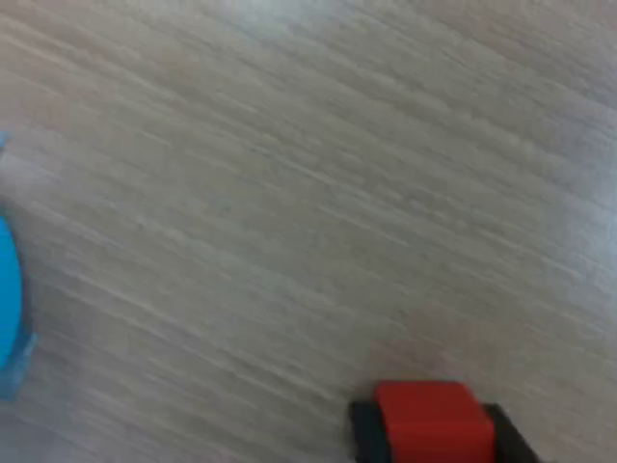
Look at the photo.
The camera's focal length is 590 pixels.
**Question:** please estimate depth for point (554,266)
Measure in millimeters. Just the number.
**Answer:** 162

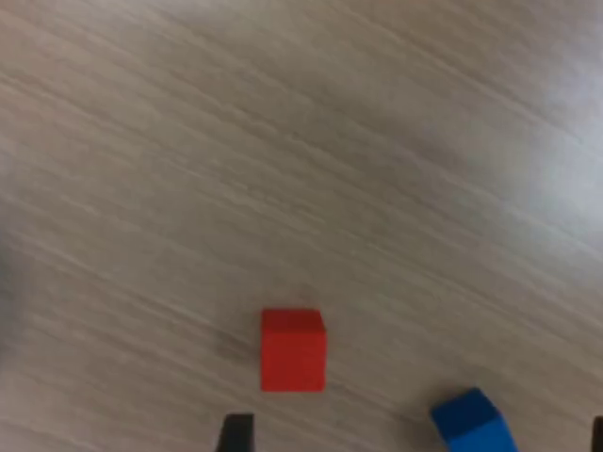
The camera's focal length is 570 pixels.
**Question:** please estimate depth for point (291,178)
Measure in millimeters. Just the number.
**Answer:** 236

